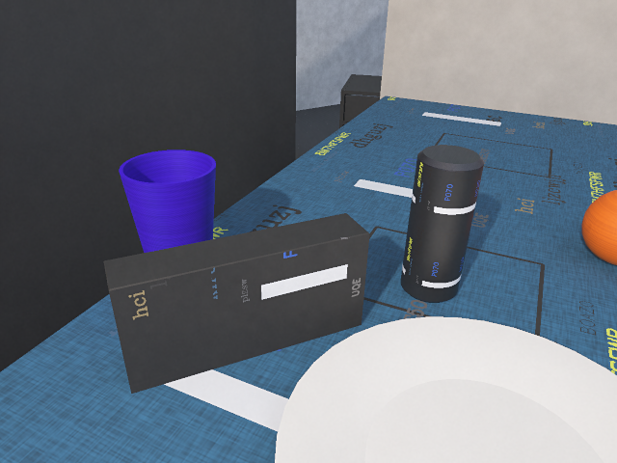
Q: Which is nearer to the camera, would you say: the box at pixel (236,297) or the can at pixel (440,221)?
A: box
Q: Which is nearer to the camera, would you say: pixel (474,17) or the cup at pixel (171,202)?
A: cup at pixel (171,202)
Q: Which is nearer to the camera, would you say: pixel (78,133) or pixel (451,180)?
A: pixel (451,180)
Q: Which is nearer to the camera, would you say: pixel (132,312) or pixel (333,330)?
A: pixel (132,312)
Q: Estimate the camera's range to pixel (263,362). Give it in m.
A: 0.373
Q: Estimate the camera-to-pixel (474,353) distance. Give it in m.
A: 0.370
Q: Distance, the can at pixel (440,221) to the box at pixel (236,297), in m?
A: 0.176
